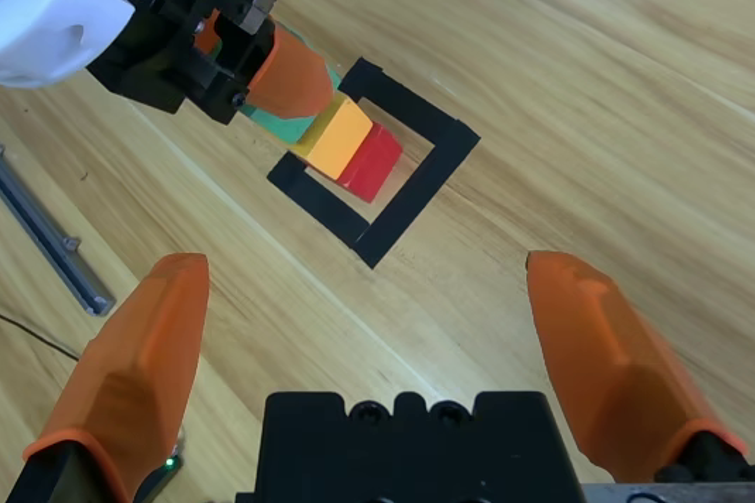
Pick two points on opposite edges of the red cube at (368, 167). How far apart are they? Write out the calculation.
Physical size ≈ 4.1 cm
Edges: (353, 192), (391, 133)
Size in the image = √((391 − 353)² + (192 − 133)²) = 70 px
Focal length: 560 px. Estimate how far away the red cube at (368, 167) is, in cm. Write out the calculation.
Distance from the camera = focal length × physical size ÷ size in the image = 560 × 4.1 ÷ 70 = 32.8 cm
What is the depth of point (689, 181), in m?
0.284
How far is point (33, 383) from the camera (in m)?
0.419
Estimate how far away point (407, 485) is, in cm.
6.9
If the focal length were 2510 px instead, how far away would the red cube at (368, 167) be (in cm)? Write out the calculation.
Distance from the camera = focal length × physical size ÷ size in the image = 2510 × 4.1 ÷ 70 = 147.0 cm
